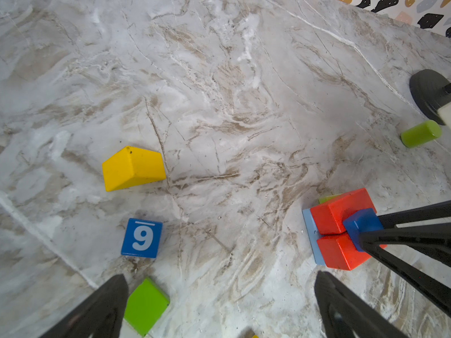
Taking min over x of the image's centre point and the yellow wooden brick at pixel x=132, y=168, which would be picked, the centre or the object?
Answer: the object
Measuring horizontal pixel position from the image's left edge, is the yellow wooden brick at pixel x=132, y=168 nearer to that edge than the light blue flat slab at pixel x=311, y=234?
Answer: yes
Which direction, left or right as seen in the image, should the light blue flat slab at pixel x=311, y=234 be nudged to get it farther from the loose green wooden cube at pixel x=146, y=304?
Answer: right
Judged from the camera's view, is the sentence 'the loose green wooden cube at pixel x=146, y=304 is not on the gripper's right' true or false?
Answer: true
